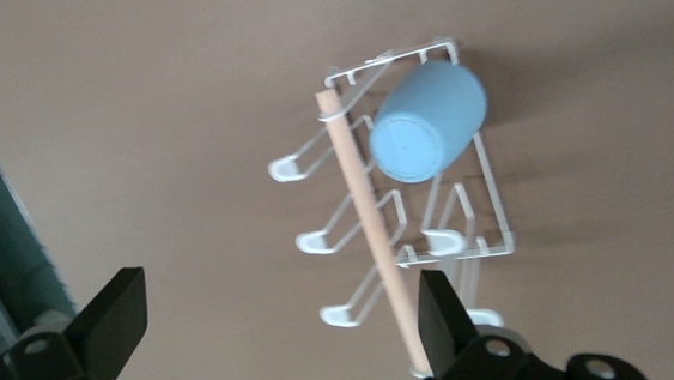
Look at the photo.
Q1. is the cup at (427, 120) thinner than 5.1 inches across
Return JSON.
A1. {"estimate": true}

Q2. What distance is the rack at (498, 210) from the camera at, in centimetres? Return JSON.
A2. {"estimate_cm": 47.4}

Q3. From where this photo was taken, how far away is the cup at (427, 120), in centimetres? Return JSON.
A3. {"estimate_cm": 30.5}

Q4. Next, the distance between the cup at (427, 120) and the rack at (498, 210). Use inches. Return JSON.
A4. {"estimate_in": 8.8}

